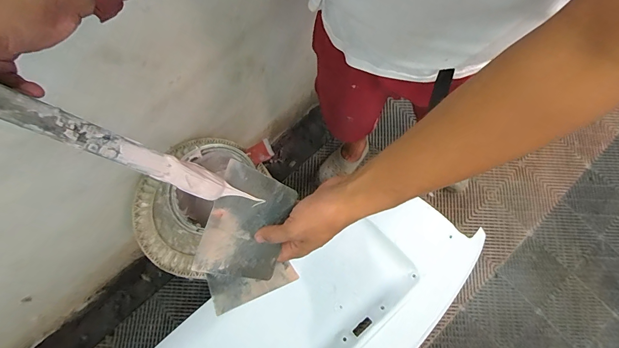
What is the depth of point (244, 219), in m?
0.418
